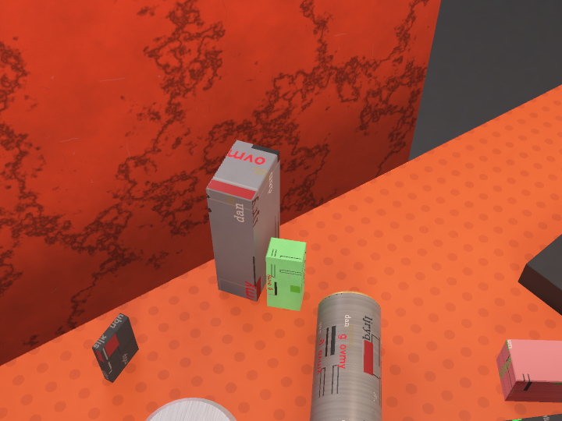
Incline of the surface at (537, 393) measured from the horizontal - 90°
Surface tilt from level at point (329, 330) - 40°
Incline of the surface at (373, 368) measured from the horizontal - 45°
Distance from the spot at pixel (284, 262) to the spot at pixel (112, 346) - 0.150m
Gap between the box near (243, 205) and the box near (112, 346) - 0.088m
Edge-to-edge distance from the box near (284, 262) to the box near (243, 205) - 0.007m
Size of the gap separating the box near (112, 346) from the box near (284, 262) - 0.117m
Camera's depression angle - 48°
